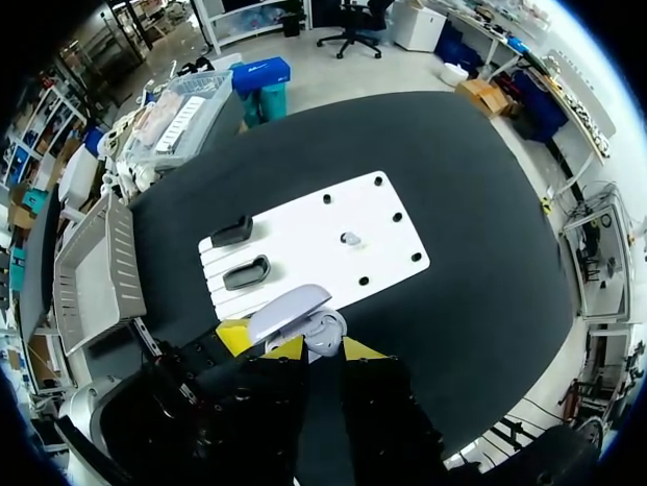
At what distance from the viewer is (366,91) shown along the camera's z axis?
1.408 m

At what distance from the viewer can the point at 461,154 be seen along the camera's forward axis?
33.8 centimetres

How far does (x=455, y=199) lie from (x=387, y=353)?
0.263m

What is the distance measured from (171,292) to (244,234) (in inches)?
6.55

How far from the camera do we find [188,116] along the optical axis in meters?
0.519

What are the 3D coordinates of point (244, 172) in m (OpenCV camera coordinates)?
(-0.128, -0.116, 0.329)

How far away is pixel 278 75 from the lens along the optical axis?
0.947 meters

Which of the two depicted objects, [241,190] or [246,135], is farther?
[246,135]

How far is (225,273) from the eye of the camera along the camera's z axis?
0.836 feet

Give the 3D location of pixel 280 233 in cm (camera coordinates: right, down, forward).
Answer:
(-5.8, -1.4, 29.3)

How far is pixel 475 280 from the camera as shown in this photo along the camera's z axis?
28.0cm

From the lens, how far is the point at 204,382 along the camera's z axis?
0.246 meters

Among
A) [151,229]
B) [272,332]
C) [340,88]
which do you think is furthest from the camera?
[340,88]

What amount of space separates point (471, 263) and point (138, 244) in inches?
22.81

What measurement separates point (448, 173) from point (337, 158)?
196 millimetres

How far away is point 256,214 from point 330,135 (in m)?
0.183

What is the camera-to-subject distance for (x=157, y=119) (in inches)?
22.09

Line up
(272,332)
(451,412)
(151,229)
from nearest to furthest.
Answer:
(272,332) → (451,412) → (151,229)

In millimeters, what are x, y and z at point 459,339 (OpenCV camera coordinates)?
(203, 140, 258)

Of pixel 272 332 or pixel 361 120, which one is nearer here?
pixel 272 332

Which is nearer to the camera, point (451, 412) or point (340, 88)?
point (451, 412)

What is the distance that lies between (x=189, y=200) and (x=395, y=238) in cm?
33.5

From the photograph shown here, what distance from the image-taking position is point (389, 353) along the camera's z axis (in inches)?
10.15
